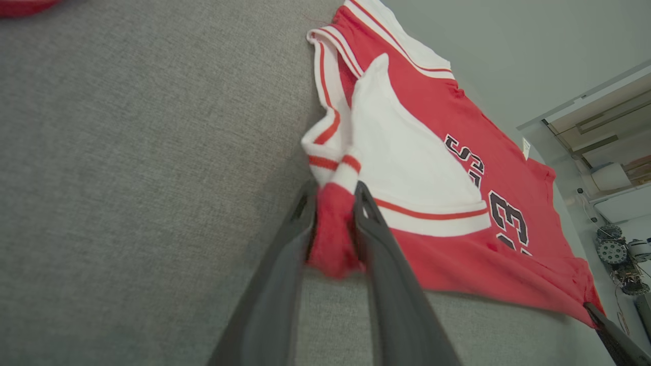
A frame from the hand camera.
Depth-wise, the garment at <433, 101> exceeds the point at <234, 40> by 11cm.
Looking through the camera, the point at <82, 275> is about 8cm away.
In camera coordinates, the point at <568, 261> has a depth of 32cm.
Looking at the point at <186, 160> and the point at <559, 35>, the one further back is the point at <559, 35>.
The scene depth at the point at <525, 246> is 27cm.
Measured in 3D, the distance from the garment at <433, 101> to the point at <234, 40> is 20cm.
The point at <255, 234> has a depth from the camera of 12cm.
